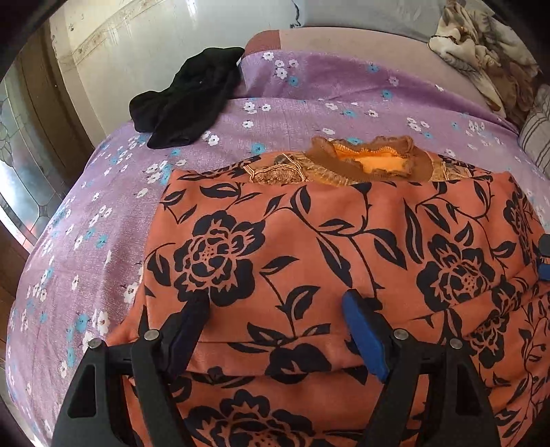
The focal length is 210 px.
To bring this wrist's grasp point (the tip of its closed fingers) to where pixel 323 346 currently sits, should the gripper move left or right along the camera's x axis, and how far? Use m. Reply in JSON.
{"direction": "right", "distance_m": 0.026}

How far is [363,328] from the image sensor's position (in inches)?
3.28

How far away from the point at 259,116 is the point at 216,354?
35.9 centimetres

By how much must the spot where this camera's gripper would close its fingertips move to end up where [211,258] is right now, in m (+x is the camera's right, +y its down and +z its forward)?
(-0.042, -0.020, 0.009)

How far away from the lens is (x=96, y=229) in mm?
222

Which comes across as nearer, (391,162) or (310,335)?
(310,335)

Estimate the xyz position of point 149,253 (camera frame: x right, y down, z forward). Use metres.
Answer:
(-0.098, 0.013, 0.145)

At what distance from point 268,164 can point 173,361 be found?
0.192 meters

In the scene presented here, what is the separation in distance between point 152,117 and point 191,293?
396 millimetres

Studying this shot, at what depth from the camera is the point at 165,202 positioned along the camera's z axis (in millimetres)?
178

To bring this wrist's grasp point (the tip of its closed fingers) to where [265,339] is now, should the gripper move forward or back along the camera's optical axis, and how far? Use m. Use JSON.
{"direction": "back", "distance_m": 0.028}

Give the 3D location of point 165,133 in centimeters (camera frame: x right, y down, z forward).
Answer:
(-20.4, -19.3, 32.6)

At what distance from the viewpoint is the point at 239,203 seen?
0.562 feet

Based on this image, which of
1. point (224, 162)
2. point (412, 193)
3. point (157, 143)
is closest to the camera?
point (412, 193)

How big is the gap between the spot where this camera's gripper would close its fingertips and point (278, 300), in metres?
0.013

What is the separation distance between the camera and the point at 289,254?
0.130 metres

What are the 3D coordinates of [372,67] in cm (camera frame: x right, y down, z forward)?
(20.1, -34.5, 29.2)

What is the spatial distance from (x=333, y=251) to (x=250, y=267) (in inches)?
2.09

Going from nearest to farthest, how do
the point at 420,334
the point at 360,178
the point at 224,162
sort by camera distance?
the point at 420,334 < the point at 360,178 < the point at 224,162

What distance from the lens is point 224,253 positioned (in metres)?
0.140

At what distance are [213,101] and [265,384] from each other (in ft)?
1.490

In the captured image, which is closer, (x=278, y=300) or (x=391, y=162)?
(x=278, y=300)

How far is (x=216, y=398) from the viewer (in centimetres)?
9.1

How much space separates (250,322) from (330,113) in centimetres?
33.4

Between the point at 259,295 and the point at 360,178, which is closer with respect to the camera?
the point at 259,295

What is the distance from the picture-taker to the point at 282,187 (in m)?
0.178

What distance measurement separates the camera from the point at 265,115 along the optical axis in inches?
12.86
